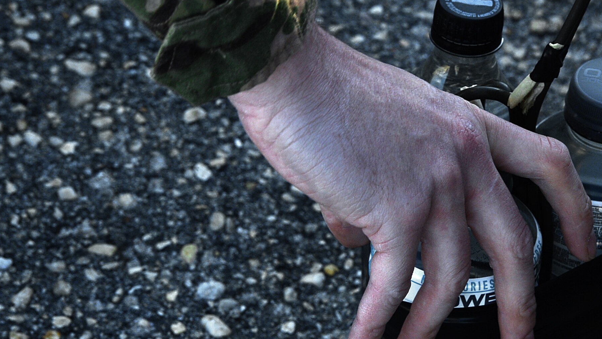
the black bottle cap at (x=467, y=21) to the bottle label at (x=473, y=284) straight line: 11.3 cm
nearer item, the clear plastic bottle at (x=466, y=42) vs the spot at (x=353, y=85): the spot at (x=353, y=85)
distance from camera to the black bottle cap at (x=467, y=21): 49.6 cm
relative depth the spot at (x=597, y=293) wrt the spot at (x=471, y=191): 6.7 cm
the clear plastic bottle at (x=466, y=42)–the spot at (x=353, y=85) distance: 9.0 cm
the bottle label at (x=473, y=284) camera depth: 48.0 cm
the spot at (x=468, y=46) depth estimate: 50.2 cm
